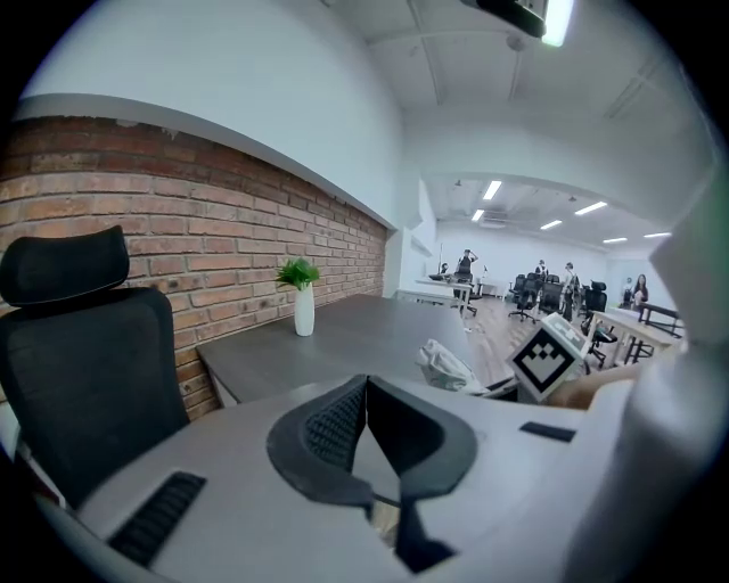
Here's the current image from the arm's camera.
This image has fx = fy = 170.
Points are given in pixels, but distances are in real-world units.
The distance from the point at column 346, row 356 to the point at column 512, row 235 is 7.18 meters.
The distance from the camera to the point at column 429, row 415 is 0.06 meters.
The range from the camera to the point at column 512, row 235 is 4.81 meters.
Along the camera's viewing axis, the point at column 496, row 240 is 5.05 meters out.
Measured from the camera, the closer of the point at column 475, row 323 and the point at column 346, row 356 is the point at column 346, row 356.
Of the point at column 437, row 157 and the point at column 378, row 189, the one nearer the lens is the point at column 378, row 189.
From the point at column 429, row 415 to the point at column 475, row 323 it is 3.76 meters.
